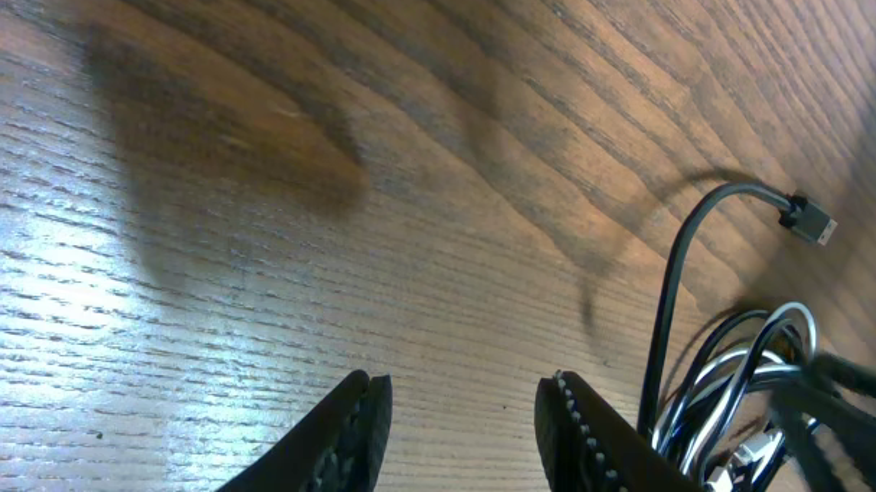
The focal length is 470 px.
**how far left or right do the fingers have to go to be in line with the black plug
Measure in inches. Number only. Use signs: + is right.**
+6.2

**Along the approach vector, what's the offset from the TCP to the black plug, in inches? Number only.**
4.9

